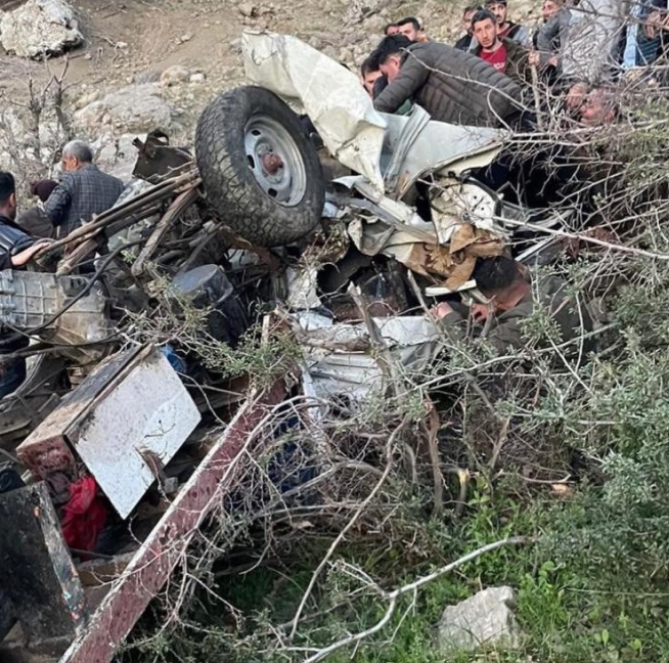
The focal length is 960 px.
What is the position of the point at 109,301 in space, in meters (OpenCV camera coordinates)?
(-0.99, -0.13, 4.23)

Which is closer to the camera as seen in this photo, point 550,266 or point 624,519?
point 624,519

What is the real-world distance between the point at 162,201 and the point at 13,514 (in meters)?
1.92

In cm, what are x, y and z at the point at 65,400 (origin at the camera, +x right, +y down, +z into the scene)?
(-102, 26, 362)

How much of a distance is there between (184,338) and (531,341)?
1403mm

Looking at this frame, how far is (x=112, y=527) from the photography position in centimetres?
377

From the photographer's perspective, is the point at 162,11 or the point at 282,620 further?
the point at 162,11

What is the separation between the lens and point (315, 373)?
4.39 meters

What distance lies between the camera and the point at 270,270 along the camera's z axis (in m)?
4.90

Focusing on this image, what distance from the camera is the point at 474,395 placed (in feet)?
13.8

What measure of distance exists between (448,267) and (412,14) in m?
8.96

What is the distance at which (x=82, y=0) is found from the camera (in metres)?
15.7

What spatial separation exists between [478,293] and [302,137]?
1216 millimetres

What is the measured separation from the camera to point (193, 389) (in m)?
4.26

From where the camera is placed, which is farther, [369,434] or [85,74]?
[85,74]

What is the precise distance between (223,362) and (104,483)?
2.37ft

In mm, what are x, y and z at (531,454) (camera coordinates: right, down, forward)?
(839, 525, 4159)

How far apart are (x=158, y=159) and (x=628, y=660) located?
3.43m

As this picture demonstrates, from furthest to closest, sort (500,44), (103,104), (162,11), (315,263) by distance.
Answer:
(162,11) > (103,104) > (500,44) > (315,263)

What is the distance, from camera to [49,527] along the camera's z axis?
316cm

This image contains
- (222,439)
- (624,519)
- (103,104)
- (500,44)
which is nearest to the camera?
(624,519)

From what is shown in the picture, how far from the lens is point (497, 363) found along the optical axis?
4113 mm

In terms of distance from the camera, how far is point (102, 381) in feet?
11.9
